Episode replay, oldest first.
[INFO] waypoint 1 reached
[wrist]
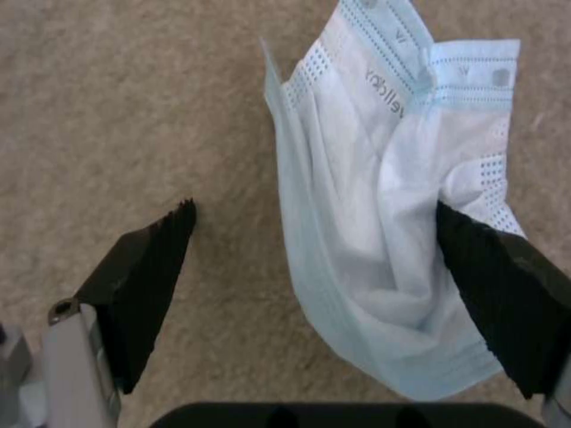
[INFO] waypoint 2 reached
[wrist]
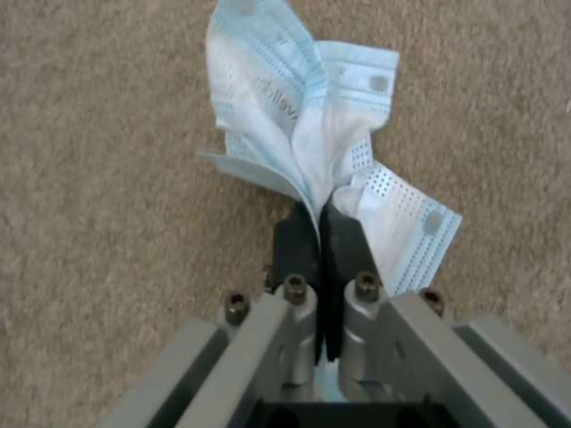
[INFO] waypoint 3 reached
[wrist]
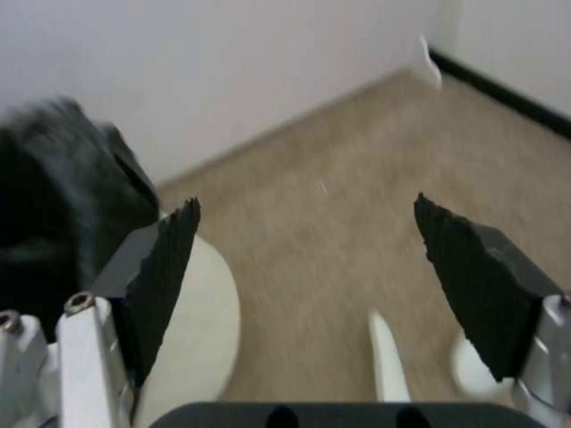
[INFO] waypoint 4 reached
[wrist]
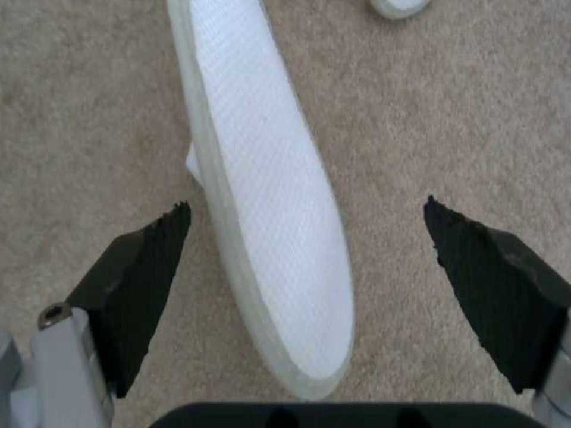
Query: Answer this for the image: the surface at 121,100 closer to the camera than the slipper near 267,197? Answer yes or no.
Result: no
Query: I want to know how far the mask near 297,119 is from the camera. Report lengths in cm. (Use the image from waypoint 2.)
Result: About 12.7 centimeters.
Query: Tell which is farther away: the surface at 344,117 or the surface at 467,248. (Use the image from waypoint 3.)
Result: The surface at 344,117 lies farther out.
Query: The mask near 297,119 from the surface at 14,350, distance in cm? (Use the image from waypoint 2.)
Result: 14.7 centimeters
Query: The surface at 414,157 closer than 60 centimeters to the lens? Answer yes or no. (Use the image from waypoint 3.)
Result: no
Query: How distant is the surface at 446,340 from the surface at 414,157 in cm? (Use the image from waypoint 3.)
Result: About 41.5 centimeters, straight-line.
